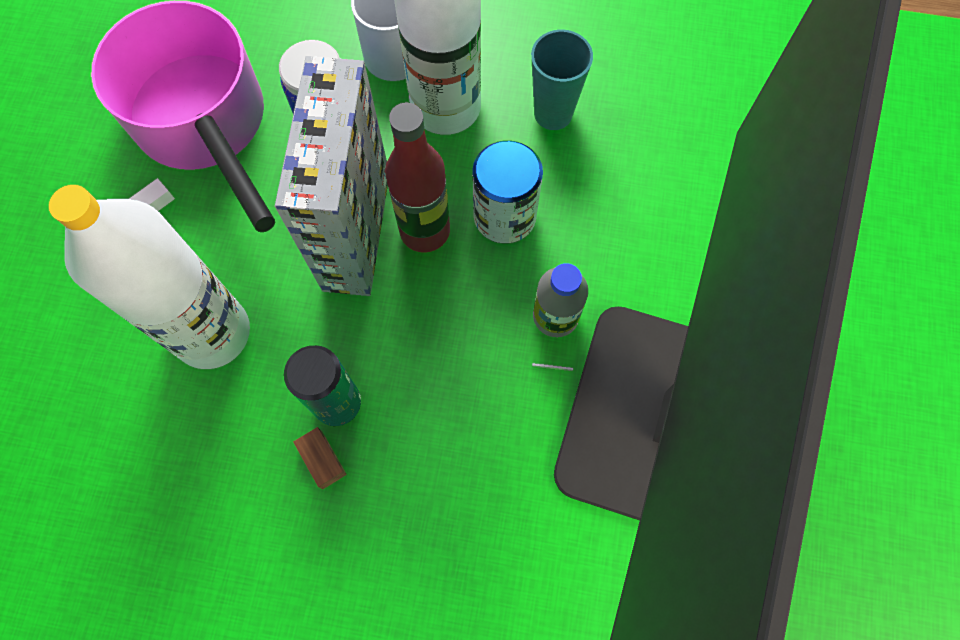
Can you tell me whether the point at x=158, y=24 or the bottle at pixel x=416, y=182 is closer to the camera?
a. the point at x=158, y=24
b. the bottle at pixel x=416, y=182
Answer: b. the bottle at pixel x=416, y=182
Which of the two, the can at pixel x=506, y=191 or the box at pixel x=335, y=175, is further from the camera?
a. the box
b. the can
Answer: b. the can
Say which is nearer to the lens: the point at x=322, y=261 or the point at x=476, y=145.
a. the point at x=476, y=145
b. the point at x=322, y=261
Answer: b. the point at x=322, y=261
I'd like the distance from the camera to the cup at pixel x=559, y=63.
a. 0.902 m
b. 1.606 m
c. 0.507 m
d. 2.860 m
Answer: a. 0.902 m
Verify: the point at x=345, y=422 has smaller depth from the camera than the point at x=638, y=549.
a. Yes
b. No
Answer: b. No
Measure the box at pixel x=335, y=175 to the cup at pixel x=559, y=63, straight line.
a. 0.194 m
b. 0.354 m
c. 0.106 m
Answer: b. 0.354 m
